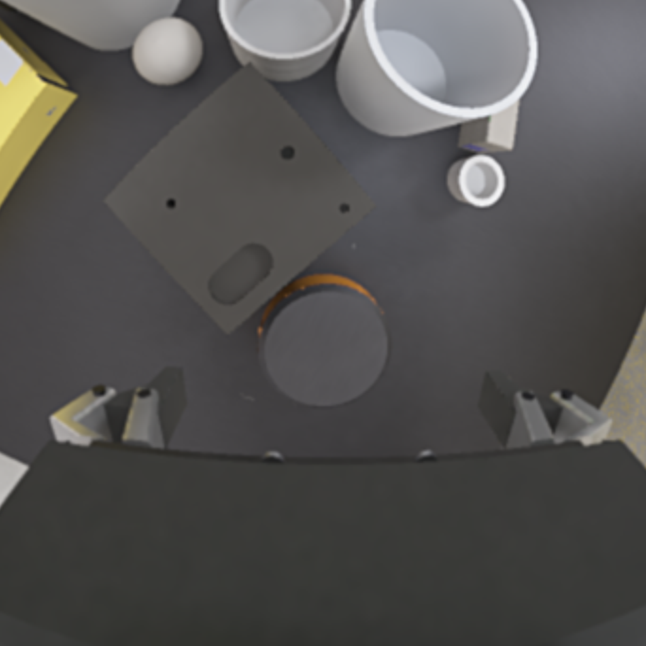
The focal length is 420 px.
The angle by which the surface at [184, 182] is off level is 0°.
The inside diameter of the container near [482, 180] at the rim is 2.5 cm.
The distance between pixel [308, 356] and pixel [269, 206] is 9.5 cm.
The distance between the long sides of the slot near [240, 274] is 2.1 cm.
